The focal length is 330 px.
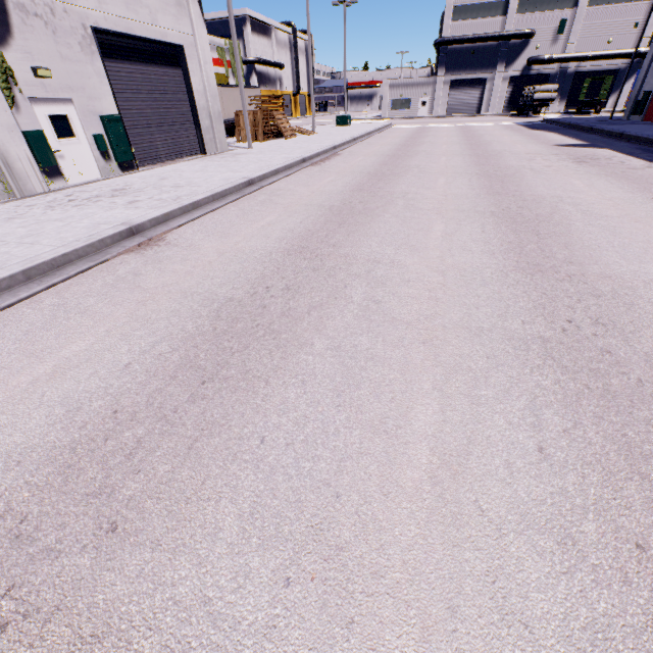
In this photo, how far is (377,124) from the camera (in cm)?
3456

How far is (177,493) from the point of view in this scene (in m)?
2.20

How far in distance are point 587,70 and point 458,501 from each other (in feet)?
211

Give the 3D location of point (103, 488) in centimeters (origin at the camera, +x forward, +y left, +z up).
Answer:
(225, 153, -111)

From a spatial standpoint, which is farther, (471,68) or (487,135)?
(471,68)

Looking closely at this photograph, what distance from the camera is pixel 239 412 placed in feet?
9.07

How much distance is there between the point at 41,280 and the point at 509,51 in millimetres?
62074

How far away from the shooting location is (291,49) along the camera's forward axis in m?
71.8

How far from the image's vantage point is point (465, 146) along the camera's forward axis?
17922 millimetres

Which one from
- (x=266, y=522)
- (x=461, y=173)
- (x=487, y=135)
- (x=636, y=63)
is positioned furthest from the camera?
(x=636, y=63)

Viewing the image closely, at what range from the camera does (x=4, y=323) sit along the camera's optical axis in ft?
13.5

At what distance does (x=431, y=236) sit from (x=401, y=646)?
5896mm

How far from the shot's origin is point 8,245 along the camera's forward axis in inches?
231

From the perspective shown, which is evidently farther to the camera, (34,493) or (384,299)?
(384,299)

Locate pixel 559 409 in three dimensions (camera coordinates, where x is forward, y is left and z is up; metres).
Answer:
(2.66, -1.90, -0.68)

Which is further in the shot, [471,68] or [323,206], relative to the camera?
[471,68]

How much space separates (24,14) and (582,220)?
15940 millimetres

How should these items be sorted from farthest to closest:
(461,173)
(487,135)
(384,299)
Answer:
1. (487,135)
2. (461,173)
3. (384,299)

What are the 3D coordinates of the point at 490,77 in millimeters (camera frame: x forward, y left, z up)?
(46969, -23558, 35887)

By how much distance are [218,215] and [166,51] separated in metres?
12.8

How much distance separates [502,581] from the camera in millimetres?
1731

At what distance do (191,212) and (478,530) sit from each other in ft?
27.7

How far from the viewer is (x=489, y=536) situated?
191cm
